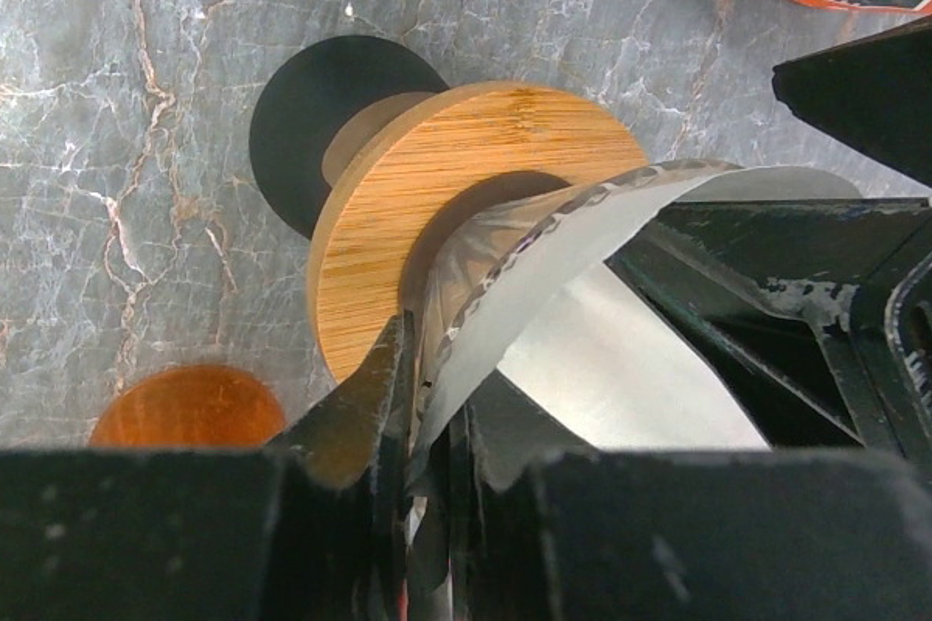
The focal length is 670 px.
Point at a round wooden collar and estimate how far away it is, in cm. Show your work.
Pixel: (490, 131)
Opposite edges: (308, 292), (580, 98)
Size in pixels = √((580 - 308)² + (292 - 98)²) = 334 px
Real size ≈ 7.9 cm
Distance = focal length · real size / size in pixels = 670 · 7.9 / 334 = 15.8 cm
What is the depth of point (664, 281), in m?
0.13
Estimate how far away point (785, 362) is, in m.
0.11
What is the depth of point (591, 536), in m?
0.03
